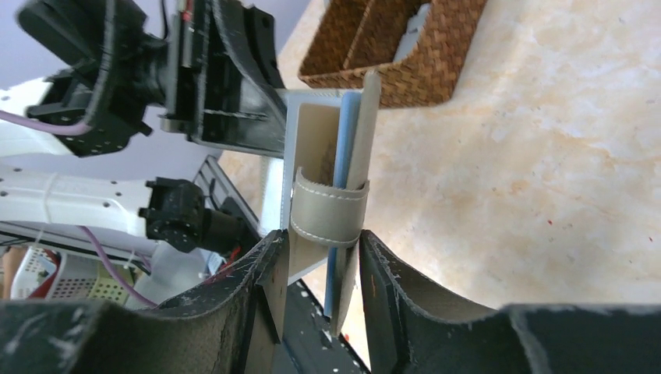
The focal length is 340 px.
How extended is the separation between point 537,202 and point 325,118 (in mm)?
206

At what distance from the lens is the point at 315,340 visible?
36.1cm

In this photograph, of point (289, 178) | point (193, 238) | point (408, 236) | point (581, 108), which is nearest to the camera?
point (289, 178)

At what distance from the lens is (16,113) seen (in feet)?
0.96

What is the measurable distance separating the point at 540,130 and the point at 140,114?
350 millimetres

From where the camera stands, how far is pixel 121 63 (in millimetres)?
267

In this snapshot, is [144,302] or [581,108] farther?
[144,302]

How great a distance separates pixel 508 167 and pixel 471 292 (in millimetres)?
110

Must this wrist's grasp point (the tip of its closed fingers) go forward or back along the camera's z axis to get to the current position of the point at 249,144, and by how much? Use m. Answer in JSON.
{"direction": "forward", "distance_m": 0.079}

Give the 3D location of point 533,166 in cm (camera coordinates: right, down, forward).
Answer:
(16.5, -1.9, 27.1)

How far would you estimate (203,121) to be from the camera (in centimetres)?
22.7

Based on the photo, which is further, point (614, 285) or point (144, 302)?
point (144, 302)

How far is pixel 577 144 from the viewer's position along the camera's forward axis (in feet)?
0.83

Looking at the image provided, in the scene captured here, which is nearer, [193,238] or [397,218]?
[397,218]

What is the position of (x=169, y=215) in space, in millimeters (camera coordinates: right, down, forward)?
(-211, 34, 440)

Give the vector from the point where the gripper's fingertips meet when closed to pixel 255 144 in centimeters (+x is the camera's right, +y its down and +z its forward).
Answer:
(-4.6, -5.0, 7.6)

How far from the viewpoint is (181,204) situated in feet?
1.49

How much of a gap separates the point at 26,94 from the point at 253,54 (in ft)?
0.77

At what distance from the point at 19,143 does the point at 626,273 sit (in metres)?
0.49

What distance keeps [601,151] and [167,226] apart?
0.46 meters

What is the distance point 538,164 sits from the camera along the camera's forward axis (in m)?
0.27

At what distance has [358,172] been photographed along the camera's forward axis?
12.5 centimetres

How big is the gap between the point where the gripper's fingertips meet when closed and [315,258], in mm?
12

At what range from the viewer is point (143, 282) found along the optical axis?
790 millimetres

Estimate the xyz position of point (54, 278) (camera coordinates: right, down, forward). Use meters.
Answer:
(-0.593, 0.192, 0.714)

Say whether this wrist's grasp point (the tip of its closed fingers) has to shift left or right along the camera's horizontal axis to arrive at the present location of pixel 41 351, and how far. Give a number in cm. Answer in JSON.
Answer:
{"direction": "left", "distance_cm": 2.3}

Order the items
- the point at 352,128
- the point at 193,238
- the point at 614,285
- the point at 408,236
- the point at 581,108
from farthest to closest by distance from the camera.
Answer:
the point at 193,238, the point at 408,236, the point at 581,108, the point at 614,285, the point at 352,128
